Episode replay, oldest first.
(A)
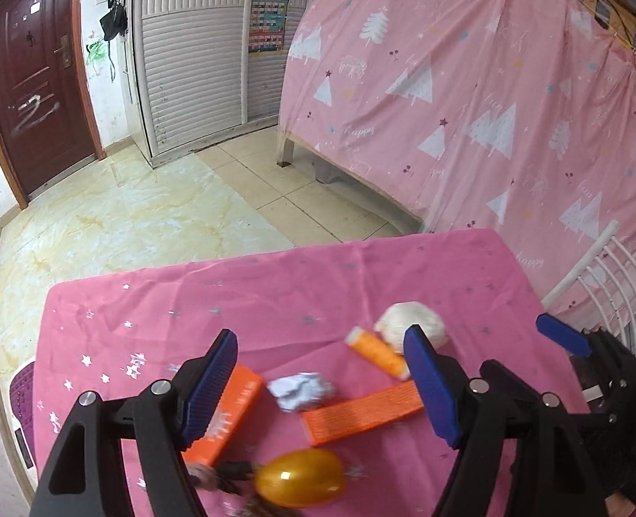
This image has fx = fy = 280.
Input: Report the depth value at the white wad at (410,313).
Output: Around 201 mm.
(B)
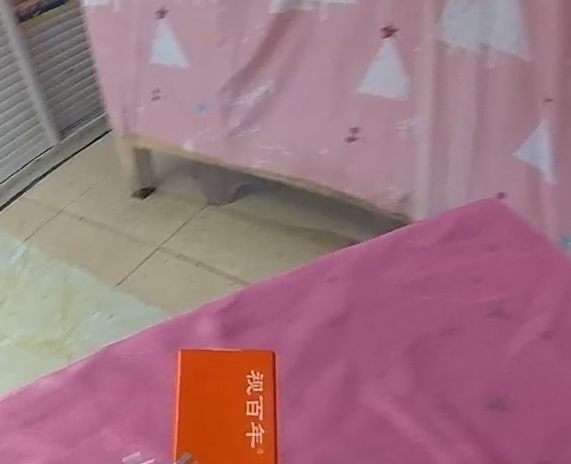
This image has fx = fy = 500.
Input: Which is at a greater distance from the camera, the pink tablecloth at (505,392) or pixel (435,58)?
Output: Pixel (435,58).
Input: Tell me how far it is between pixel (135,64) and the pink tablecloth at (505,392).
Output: Around 1392 mm.
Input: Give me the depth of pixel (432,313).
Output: Around 273 mm.
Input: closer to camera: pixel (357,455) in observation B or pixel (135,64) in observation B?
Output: Pixel (357,455) in observation B.
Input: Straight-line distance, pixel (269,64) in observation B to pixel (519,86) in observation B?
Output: Around 579 mm.
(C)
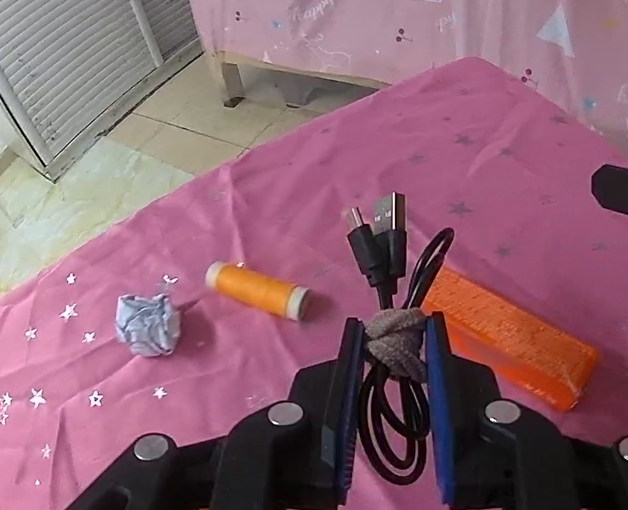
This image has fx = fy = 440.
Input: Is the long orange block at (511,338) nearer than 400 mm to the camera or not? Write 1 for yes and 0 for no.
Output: 1
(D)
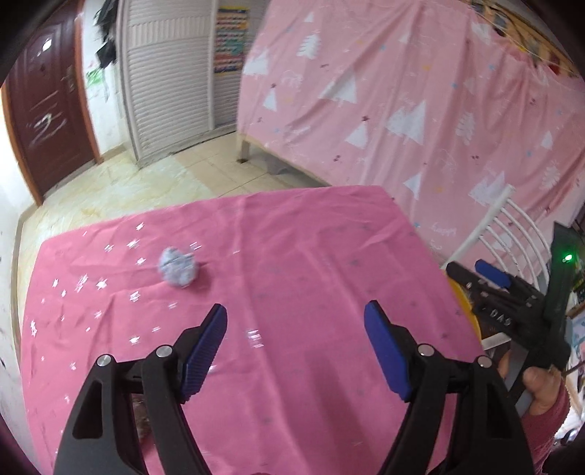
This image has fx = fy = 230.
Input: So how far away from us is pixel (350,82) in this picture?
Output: Around 856 mm.
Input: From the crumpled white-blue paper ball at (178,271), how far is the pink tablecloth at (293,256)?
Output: Around 118 mm.
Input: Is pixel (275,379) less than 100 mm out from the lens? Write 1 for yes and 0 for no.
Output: 0
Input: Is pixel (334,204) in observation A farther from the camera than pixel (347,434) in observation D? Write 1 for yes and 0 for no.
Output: 1
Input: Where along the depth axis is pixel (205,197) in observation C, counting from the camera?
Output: Around 293 mm.
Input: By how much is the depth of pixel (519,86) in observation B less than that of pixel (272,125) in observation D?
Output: 309 mm.
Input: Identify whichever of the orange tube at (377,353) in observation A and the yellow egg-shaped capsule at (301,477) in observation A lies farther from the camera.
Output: The orange tube.
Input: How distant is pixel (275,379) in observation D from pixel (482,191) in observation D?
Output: Around 1181 mm.
